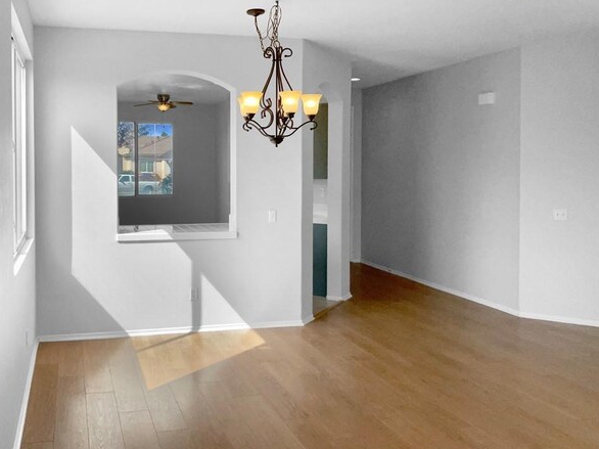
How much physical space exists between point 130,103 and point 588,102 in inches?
312

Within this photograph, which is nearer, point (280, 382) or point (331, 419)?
point (331, 419)

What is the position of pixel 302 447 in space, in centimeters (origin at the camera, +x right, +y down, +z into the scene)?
(1, 111, 344)

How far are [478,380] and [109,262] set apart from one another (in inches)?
120

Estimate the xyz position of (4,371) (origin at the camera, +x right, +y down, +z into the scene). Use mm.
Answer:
(-1239, 618, 2885)

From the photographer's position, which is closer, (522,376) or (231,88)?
(522,376)

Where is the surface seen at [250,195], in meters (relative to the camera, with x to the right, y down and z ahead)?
(-0.42, -0.25, 5.99)

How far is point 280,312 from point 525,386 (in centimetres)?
236

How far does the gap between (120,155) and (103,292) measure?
6572mm

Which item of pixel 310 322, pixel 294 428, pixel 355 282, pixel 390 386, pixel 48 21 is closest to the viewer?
pixel 294 428

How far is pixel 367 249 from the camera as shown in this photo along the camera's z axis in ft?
31.8

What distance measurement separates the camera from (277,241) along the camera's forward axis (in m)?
6.08

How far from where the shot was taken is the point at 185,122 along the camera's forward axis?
12205 millimetres

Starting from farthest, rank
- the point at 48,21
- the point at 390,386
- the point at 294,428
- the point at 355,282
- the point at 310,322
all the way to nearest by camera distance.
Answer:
the point at 355,282, the point at 310,322, the point at 48,21, the point at 390,386, the point at 294,428

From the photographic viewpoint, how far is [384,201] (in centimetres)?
916

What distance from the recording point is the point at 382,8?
4991mm

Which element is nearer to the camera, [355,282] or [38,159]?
[38,159]

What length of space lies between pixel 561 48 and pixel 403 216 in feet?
10.1

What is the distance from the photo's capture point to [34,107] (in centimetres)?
540

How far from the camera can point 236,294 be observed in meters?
6.01

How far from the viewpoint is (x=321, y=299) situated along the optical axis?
7.28 m

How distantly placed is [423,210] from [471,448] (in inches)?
198

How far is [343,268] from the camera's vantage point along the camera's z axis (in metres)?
7.20
